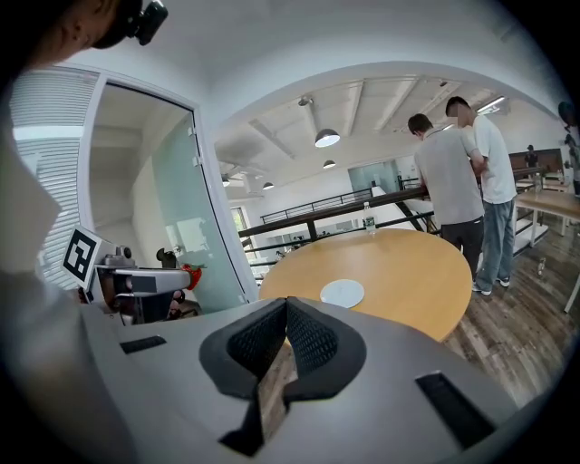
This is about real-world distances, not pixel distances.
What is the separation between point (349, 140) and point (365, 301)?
6918mm

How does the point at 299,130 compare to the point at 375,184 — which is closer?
the point at 299,130

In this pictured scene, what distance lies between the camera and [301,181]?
627.5 cm

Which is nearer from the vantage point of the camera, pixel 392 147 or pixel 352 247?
pixel 352 247

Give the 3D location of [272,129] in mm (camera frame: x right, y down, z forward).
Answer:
(-552, -3064, 3674)

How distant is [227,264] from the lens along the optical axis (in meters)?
1.207

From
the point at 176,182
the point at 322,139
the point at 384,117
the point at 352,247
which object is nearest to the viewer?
the point at 352,247

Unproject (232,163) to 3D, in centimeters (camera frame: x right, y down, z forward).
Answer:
(-211.0, -236.6, 451.9)

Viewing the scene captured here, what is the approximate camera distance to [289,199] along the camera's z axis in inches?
259.67

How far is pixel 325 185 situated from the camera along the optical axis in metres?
6.087

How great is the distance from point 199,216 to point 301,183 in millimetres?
5672

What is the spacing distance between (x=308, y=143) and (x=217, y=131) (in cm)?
495.5

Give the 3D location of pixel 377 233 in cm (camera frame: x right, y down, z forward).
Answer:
(61.0, 3.6, 86.4)

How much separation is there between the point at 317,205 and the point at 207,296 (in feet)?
18.954

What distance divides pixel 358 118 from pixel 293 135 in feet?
8.248

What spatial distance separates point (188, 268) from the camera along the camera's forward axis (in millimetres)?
160

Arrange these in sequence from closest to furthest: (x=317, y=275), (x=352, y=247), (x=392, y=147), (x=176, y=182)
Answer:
(x=317, y=275) → (x=352, y=247) → (x=176, y=182) → (x=392, y=147)

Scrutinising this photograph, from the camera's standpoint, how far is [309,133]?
4.469 metres

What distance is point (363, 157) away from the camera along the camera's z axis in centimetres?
532.6

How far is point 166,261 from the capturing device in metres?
1.427

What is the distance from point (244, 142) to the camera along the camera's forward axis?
12.421ft

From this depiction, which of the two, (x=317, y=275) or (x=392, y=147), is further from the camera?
(x=392, y=147)

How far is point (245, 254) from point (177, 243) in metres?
0.905
